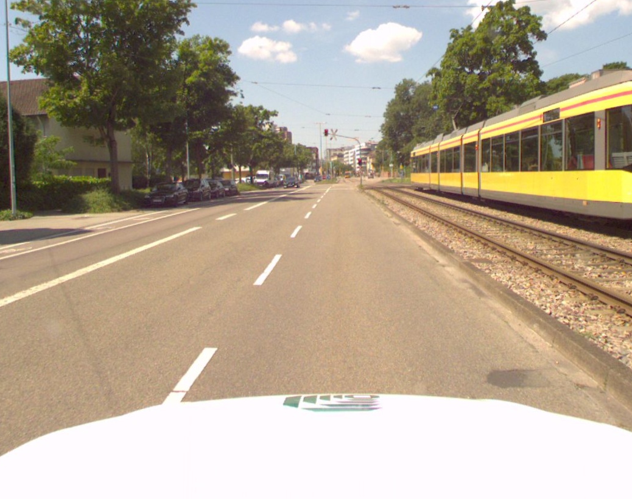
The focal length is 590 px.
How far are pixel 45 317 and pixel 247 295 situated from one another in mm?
2282

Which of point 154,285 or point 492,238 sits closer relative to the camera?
point 154,285

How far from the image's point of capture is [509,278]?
26.0 ft

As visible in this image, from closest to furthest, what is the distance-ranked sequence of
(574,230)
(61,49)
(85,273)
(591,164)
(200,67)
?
(85,273) → (591,164) → (574,230) → (61,49) → (200,67)

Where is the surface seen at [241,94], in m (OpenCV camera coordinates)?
(-6.00, -12.31, 46.29)

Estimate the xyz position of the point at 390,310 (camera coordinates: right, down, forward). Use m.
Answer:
(0.82, 0.64, 6.58)

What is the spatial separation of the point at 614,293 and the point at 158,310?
5400mm

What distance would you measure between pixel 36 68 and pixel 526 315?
3257cm

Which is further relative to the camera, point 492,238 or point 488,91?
point 488,91

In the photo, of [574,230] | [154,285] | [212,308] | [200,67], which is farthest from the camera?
[200,67]

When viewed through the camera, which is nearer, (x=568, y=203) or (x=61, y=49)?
(x=568, y=203)

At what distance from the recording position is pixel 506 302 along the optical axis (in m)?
6.69

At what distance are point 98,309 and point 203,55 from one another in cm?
3906

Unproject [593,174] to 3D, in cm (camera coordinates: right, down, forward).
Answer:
(601, -161, 1263)

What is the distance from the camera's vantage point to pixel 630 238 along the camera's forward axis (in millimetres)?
12126

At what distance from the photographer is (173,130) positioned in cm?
4450

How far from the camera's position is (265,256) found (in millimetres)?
11111

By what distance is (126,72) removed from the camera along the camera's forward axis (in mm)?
30074

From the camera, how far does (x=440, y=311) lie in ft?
21.1

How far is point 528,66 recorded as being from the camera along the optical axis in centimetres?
5294

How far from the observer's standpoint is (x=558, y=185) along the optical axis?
14.7 m

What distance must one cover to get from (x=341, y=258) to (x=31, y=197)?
2572 centimetres

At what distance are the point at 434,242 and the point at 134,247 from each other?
21.1 feet
